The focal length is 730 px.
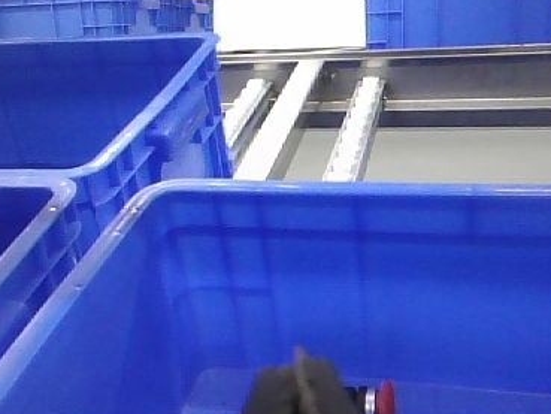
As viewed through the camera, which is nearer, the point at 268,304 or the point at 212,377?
the point at 268,304

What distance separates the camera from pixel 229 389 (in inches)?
21.29

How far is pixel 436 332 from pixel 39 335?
0.860 feet

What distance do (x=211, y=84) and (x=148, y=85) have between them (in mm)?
99

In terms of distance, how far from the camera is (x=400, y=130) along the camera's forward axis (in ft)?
3.551

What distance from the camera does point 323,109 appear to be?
110.6 centimetres

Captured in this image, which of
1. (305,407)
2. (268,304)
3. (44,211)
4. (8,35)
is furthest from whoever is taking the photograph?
(8,35)

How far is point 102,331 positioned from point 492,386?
0.271 m

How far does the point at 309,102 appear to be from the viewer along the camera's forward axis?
1.059m

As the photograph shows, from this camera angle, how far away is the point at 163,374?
1.640 ft

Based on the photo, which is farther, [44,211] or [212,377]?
[212,377]

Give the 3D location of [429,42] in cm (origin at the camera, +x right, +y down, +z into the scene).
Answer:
(30.1, -32.1, 144.3)

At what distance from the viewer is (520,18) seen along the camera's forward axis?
138.7 cm

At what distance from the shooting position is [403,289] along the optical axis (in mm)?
484

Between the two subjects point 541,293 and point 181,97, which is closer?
point 541,293

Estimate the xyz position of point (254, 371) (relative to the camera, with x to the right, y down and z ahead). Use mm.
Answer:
(-16, 123, 551)

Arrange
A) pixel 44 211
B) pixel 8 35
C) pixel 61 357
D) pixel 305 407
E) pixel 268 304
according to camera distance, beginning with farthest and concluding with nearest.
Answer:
pixel 8 35 > pixel 268 304 > pixel 44 211 > pixel 61 357 > pixel 305 407

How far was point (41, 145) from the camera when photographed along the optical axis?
0.891 m

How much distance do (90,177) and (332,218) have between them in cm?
17.7

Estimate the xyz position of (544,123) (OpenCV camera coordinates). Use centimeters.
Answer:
(37.9, -11.8, 103.9)

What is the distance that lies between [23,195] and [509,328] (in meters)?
0.343

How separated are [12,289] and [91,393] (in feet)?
0.255

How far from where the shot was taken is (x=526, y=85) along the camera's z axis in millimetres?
1066
